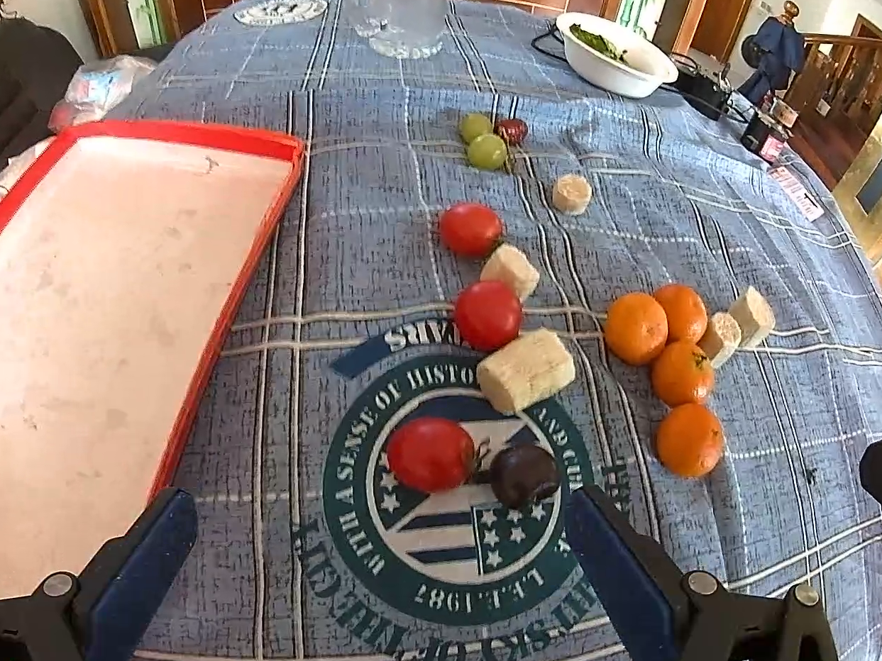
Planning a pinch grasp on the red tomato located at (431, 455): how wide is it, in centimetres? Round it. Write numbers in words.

three centimetres

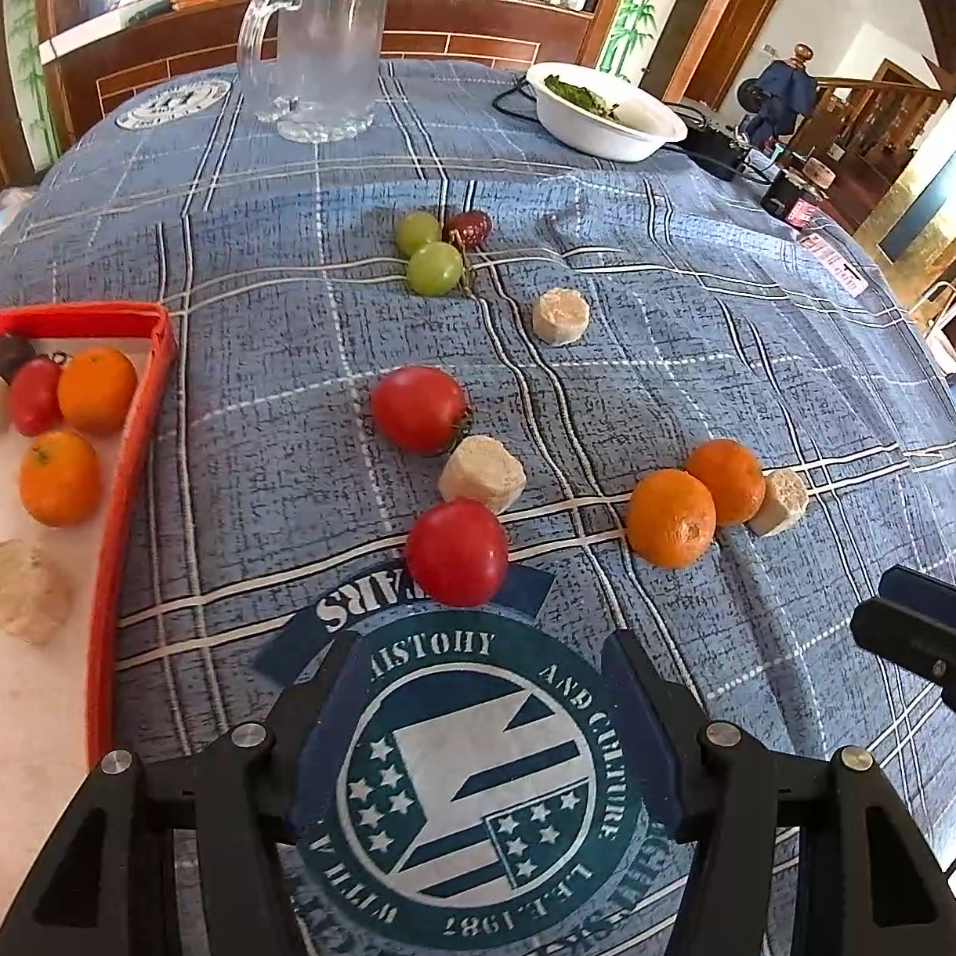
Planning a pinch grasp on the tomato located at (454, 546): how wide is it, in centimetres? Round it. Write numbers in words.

three centimetres

